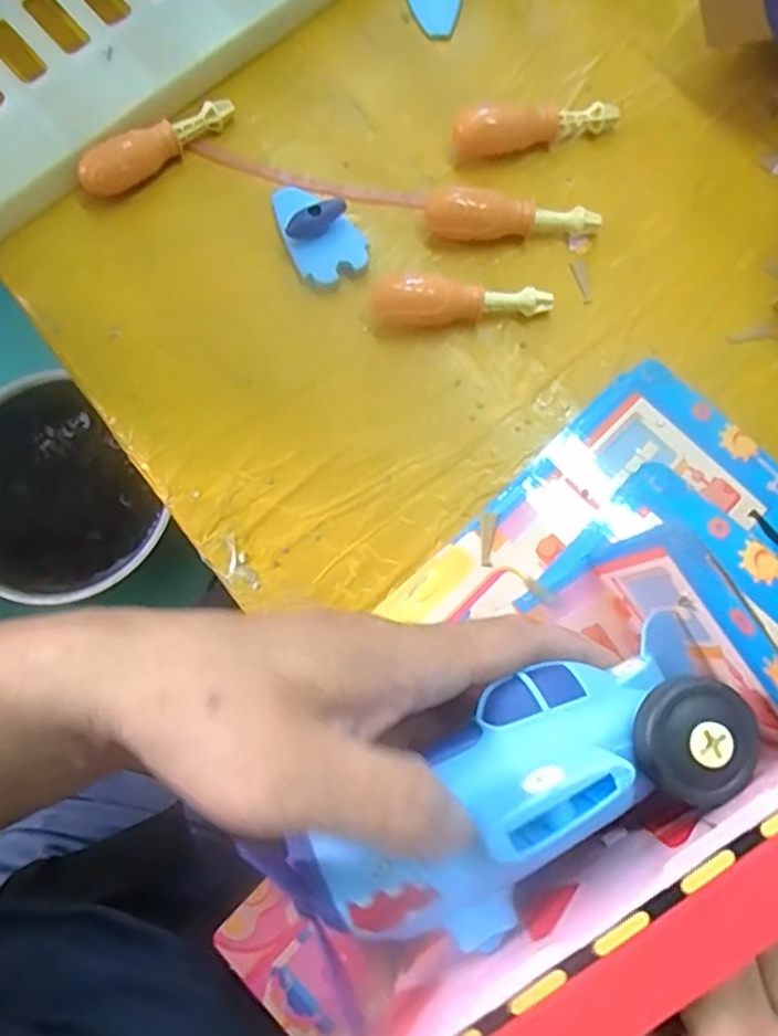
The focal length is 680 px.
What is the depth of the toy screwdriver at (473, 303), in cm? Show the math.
Edges: (369, 303), (554, 303)
Physical span parallel to the image plane ≈ 9.9 cm
Span in the image = 554 − 369 = 185 px
Depth = focal length × physical span / span in the image = 680 × 9.9 / 185 = 36.4 cm
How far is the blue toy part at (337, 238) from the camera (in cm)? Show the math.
Edges: (288, 187), (333, 286)
Physical span parallel to the image plane ≈ 6.1 cm
Span in the image = √((333 − 288)² + (286 − 187)²) = 109 px
Depth = focal length × physical span / span in the image = 680 × 6.1 / 109 = 38.1 cm
